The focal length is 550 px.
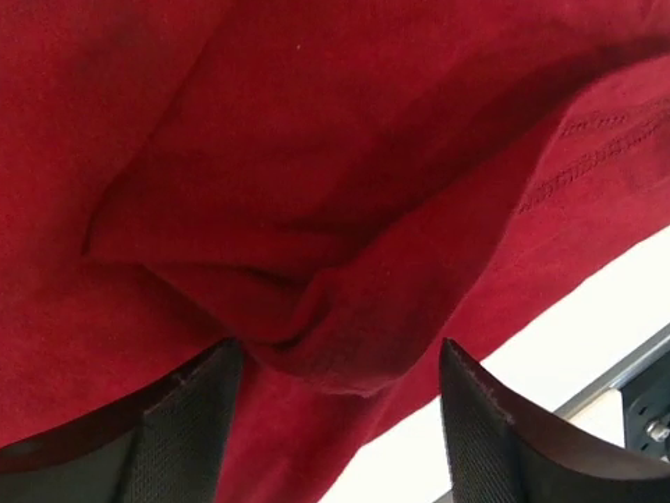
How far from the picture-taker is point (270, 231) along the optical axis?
0.14 metres

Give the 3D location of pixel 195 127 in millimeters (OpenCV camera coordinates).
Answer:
(-28, -25, 115)

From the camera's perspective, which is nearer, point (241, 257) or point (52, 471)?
point (52, 471)

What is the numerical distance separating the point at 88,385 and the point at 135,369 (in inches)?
0.48

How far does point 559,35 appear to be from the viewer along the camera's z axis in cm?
14.9

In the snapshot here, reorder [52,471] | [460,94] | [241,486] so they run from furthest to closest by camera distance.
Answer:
[241,486]
[460,94]
[52,471]

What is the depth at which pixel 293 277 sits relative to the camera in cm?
14.0

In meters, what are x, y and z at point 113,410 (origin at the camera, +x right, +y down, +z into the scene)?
(-0.038, 0.028, 0.095)

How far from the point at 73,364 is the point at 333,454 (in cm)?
8.5

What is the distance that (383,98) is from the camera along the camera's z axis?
133 mm

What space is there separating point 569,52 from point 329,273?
3.62 inches

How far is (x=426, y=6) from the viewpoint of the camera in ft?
0.42

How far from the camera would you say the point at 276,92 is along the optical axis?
12.0 centimetres

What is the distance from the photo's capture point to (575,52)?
0.15 m

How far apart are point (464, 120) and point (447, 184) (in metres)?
0.02

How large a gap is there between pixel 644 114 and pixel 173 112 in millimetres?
137

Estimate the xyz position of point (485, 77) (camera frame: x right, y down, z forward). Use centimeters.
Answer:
(4.0, -4.6, 14.5)

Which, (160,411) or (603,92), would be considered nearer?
(160,411)

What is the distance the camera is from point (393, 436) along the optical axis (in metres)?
0.21

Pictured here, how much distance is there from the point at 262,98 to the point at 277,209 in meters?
0.03

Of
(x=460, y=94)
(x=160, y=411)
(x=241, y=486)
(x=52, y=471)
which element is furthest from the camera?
(x=241, y=486)

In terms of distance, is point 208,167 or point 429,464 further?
point 429,464

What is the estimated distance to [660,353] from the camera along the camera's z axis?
272mm
